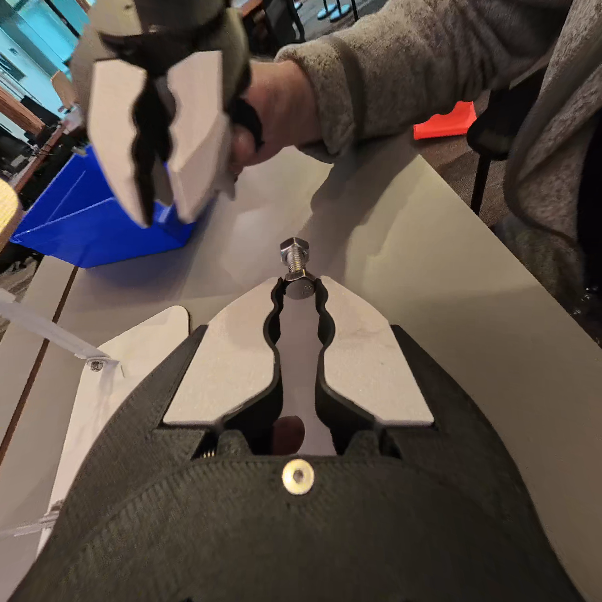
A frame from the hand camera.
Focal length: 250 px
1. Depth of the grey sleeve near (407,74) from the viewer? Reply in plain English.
Roughly 9.7 inches.
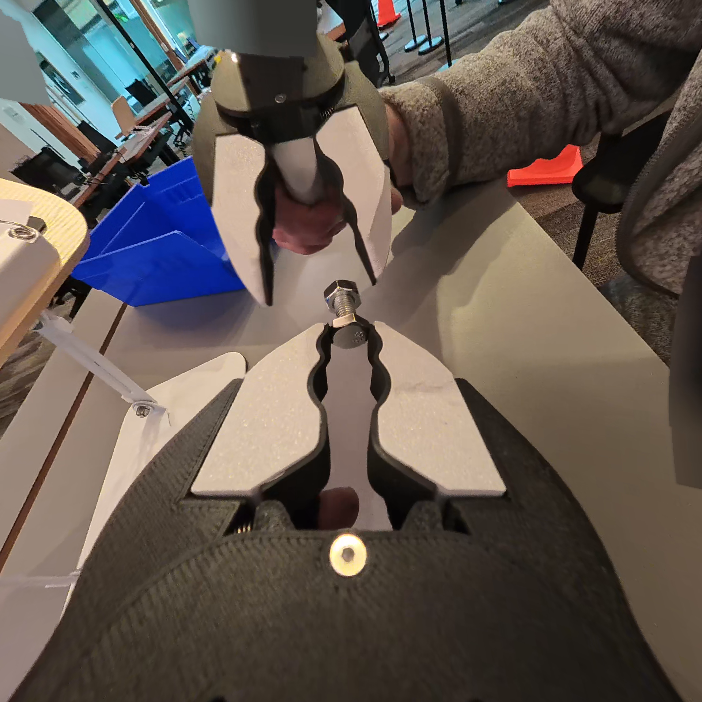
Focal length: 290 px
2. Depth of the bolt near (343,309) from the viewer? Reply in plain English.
Roughly 5.3 inches.
